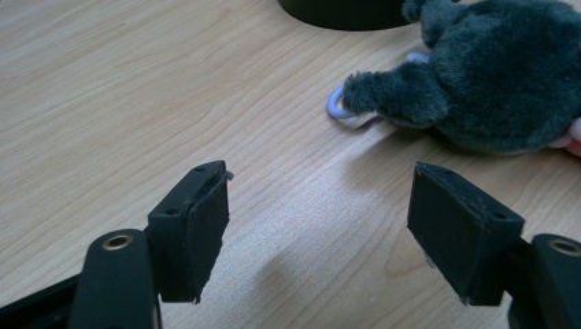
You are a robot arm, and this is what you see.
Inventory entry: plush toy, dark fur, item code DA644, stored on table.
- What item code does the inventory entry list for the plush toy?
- DA644
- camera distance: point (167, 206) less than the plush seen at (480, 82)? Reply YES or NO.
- YES
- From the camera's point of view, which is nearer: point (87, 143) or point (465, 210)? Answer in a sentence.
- Point (87, 143) and point (465, 210) differ in depth, and the closer of them is point (465, 210).
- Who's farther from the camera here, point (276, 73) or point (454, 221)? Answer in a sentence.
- Seen from the camera, of point (276, 73) and point (454, 221) the further one is point (276, 73).
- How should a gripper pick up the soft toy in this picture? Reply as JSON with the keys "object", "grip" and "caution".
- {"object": "dark fuzzy plush toy", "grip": "close gently around the thick part of the body", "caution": "the toy is soft and will squash, so avoid pulling on its limbs"}
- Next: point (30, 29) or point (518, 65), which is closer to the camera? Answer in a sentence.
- Of point (30, 29) and point (518, 65), nearest the camera position is point (518, 65).
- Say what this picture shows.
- Two black gripper fingers are open above a light wood-grain surface, with a dark fuzzy plush toy at the upper right and the rounded base of a dark object at the top.
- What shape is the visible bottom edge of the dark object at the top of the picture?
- Curved, like part of a circle
